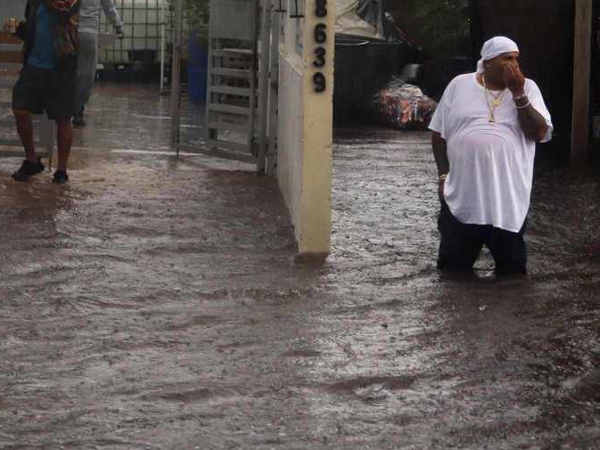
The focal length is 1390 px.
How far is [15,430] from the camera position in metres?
5.09

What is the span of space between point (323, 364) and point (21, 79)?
6.04 metres

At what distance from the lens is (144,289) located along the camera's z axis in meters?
7.61

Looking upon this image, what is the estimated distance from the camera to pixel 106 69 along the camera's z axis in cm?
2369

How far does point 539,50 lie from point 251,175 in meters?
4.46

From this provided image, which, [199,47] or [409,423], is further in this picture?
[199,47]

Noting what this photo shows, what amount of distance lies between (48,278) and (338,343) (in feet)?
6.68

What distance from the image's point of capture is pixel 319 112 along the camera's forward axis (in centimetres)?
868

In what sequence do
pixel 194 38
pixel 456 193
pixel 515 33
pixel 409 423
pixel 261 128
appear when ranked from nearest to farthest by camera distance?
1. pixel 409 423
2. pixel 456 193
3. pixel 261 128
4. pixel 515 33
5. pixel 194 38

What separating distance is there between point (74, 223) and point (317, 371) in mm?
4014

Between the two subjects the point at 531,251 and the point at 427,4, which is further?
the point at 427,4

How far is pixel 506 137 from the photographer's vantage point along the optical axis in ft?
25.8

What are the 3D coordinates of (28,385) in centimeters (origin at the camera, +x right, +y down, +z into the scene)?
(-111, 66, 568)

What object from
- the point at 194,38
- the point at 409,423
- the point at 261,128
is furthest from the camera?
the point at 194,38

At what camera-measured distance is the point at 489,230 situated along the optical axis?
8.03 m

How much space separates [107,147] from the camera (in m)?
14.2

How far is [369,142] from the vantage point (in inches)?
611

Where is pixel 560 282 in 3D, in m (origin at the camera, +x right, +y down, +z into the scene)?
(1.50, 0.33, 8.08)

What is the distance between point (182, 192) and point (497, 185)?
4029mm

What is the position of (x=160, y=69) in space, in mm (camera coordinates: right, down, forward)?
(-2236, -2508, 22257)

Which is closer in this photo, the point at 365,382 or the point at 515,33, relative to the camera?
the point at 365,382

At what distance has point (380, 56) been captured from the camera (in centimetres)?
1809

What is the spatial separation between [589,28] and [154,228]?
19.5 feet
